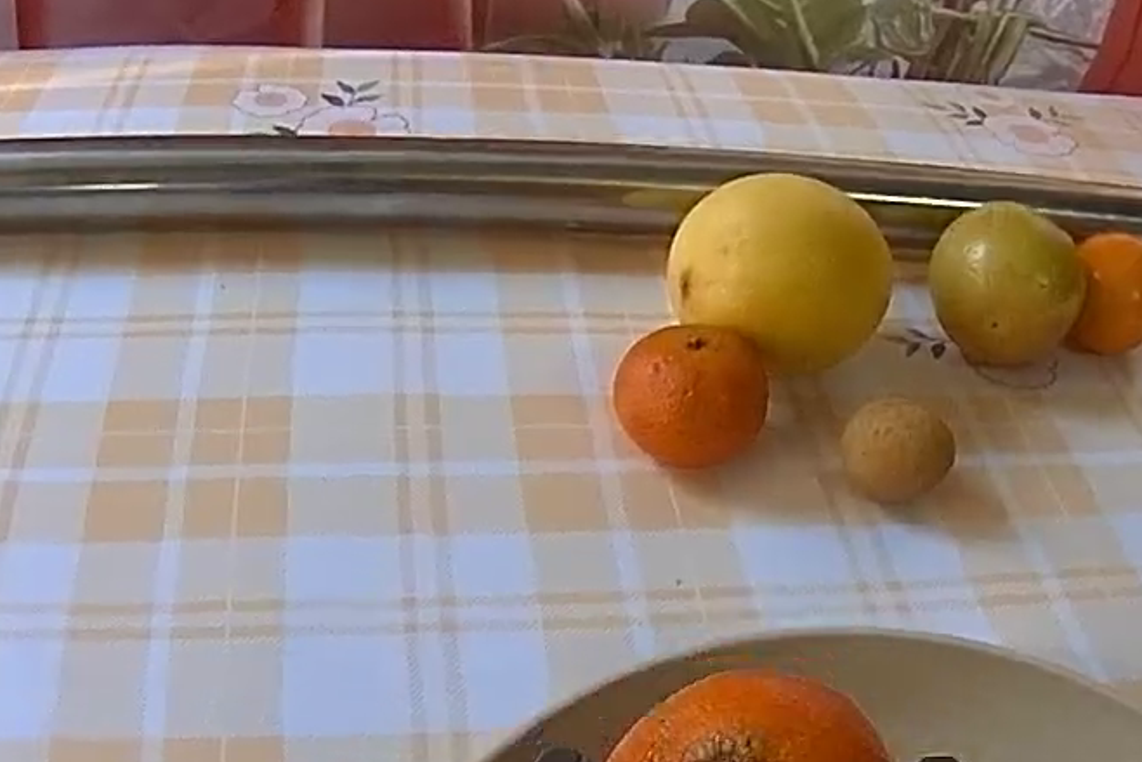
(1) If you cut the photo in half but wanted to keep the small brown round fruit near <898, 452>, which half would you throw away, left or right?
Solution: Left.
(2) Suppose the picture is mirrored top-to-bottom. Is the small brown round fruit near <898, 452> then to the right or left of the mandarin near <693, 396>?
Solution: Right.
